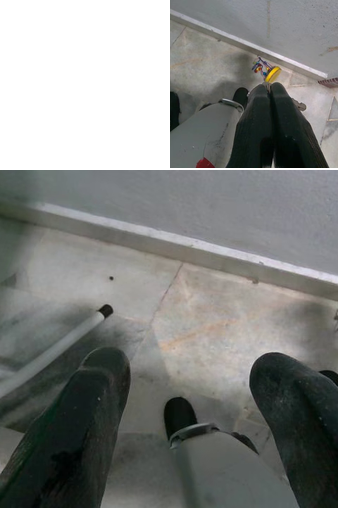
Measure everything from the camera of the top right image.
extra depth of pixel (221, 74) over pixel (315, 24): 0.351 meters
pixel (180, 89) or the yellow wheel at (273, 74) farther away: pixel (180, 89)
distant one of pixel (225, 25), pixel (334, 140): pixel (334, 140)
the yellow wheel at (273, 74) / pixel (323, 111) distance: 0.305 meters
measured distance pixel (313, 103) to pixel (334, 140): 0.194 meters
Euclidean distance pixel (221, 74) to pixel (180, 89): 0.205 meters
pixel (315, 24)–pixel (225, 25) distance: 0.327 meters
